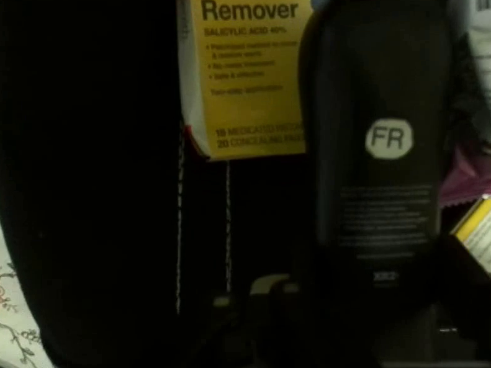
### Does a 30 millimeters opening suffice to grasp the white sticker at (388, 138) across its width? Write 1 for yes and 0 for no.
1

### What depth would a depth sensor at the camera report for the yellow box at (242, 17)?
In this image, the depth of the yellow box at (242, 17) is roughly 170 millimeters.

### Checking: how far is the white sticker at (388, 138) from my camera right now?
The white sticker at (388, 138) appears at a camera distance of 135 millimeters.

